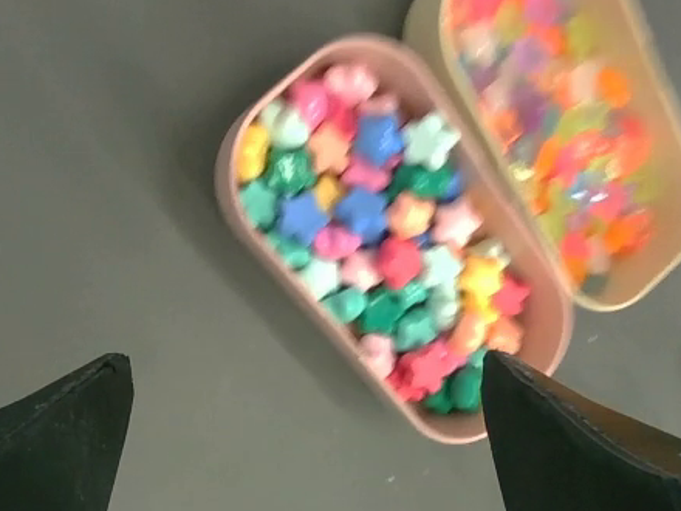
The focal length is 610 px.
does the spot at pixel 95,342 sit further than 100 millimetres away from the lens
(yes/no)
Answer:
Yes
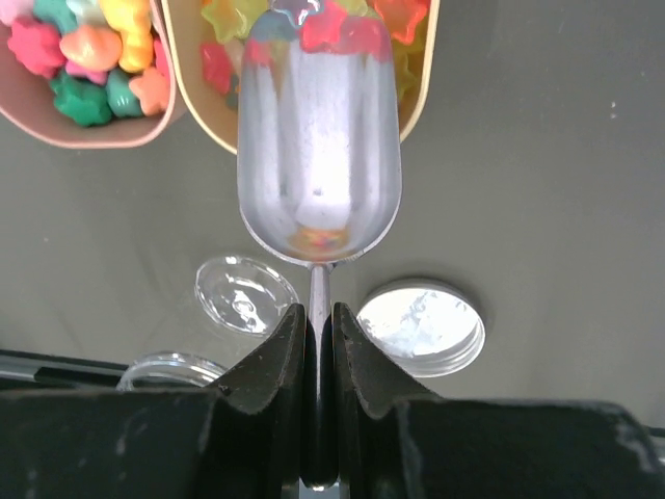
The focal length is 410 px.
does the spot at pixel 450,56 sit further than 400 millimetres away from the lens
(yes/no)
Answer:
No
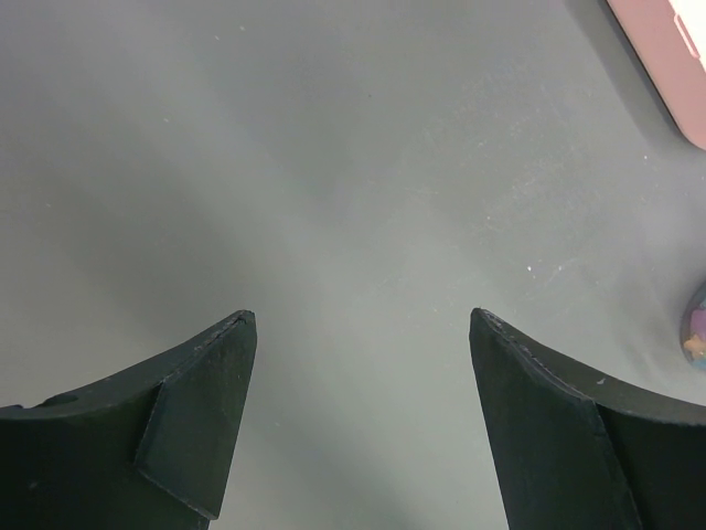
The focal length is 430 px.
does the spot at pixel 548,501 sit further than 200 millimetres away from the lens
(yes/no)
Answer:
No
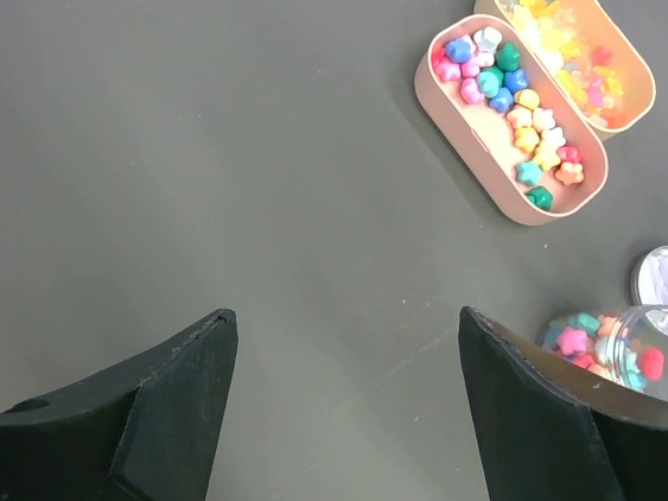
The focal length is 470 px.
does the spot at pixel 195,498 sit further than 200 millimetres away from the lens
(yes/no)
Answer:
No
